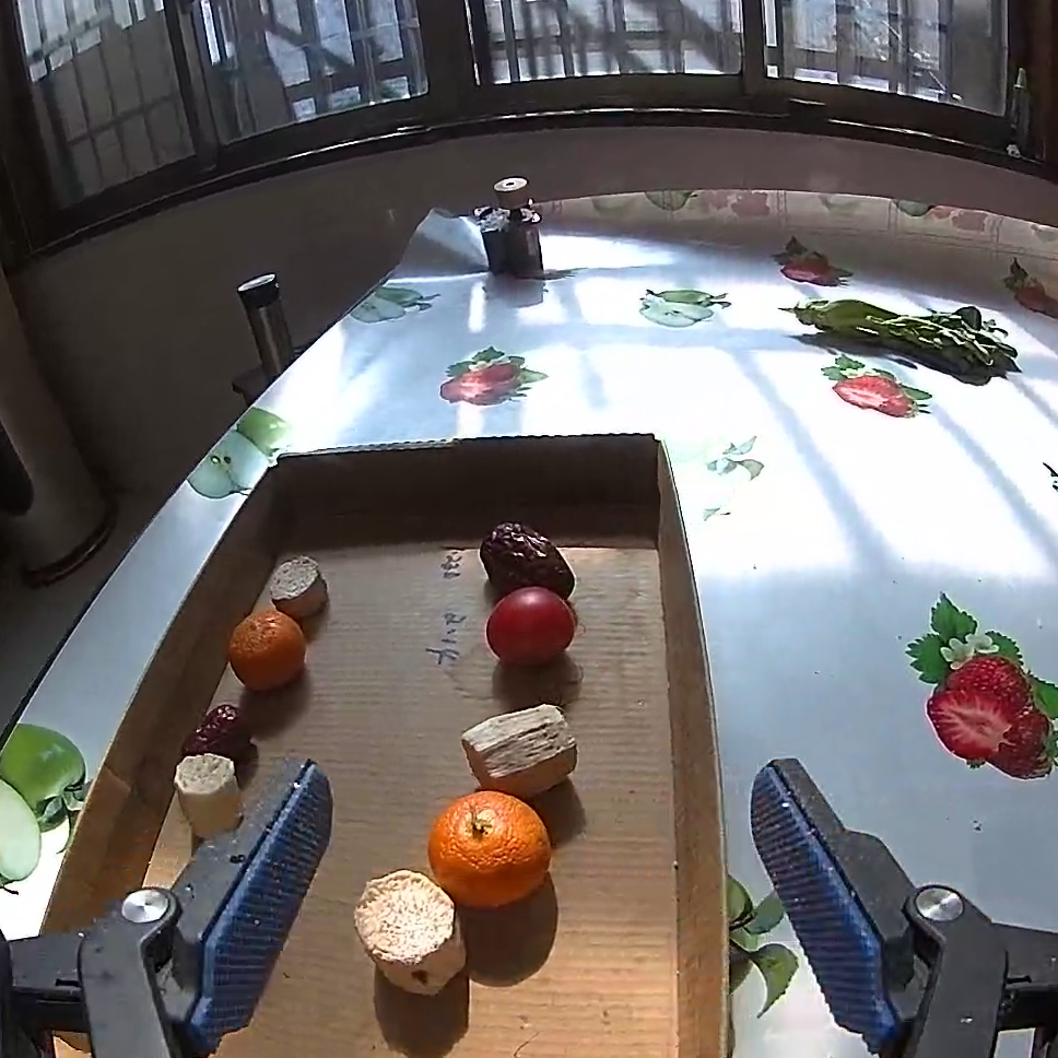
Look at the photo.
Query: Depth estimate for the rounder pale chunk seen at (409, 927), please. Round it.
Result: 0.17 m from the camera.
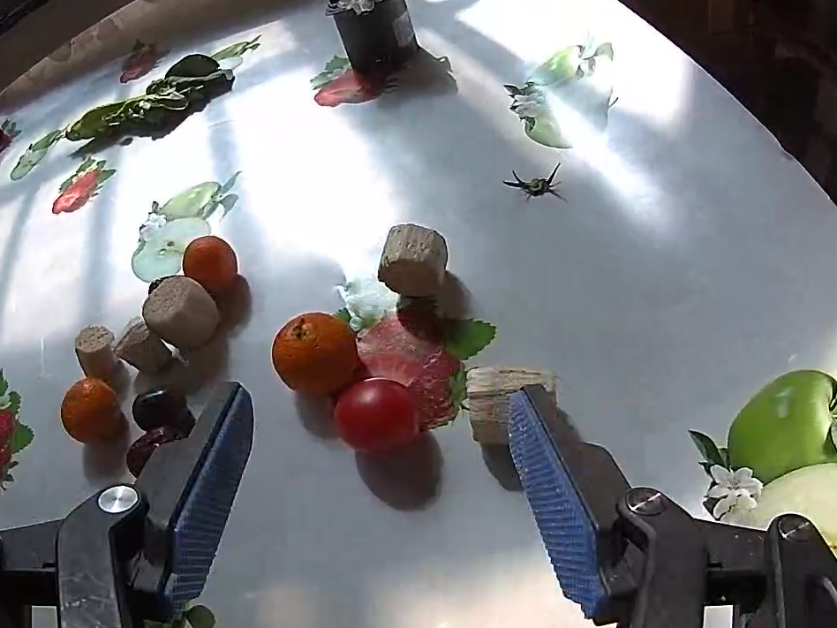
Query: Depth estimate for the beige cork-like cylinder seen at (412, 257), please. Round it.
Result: 0.23 m from the camera.
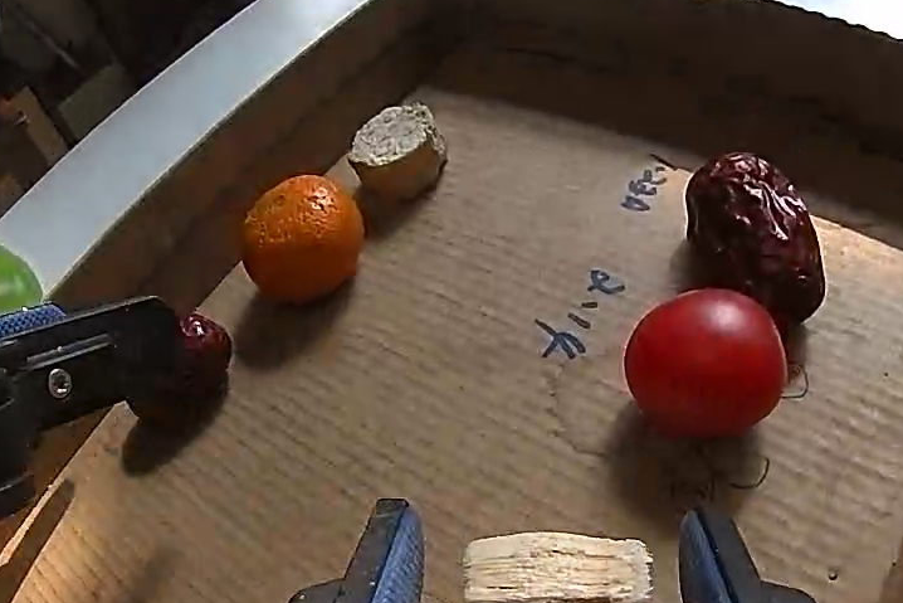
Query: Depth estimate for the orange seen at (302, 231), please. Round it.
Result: 0.19 m from the camera.
